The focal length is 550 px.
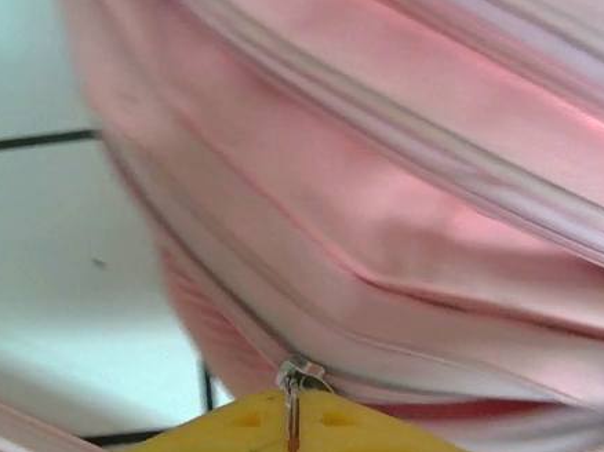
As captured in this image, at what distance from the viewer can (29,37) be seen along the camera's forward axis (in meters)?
0.184

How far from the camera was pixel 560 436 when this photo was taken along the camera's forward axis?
0.502 feet

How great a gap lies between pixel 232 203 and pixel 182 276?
0.093 feet

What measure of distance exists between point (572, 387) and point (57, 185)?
16.8 centimetres

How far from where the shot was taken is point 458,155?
0.163 m

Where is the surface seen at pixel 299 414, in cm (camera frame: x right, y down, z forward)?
(0.0, 2.8, 8.1)

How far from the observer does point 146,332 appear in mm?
173

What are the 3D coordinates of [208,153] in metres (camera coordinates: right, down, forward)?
(-0.029, -0.023, 0.170)

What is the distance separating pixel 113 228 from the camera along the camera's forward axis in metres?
0.177

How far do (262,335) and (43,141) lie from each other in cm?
9.9

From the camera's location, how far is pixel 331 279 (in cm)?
16.2

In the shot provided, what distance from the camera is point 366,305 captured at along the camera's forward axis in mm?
160

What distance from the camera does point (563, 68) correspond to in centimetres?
16.8

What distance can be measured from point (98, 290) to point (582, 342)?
0.147 metres

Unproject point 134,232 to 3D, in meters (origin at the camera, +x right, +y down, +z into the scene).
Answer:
(-0.055, 0.002, 0.177)

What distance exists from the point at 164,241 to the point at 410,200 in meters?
0.077

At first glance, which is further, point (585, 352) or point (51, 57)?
point (51, 57)

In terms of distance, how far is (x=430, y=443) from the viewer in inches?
2.89

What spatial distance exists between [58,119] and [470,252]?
0.462 feet
